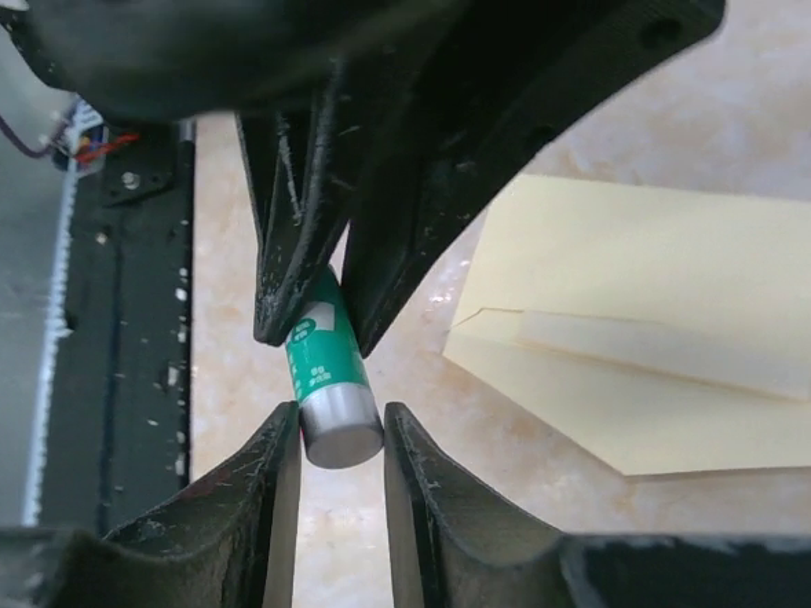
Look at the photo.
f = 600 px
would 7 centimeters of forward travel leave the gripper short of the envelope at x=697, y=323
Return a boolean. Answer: true
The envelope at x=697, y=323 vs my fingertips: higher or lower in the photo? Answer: higher
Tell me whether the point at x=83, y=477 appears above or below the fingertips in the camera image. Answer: below
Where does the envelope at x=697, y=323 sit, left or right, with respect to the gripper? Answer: right
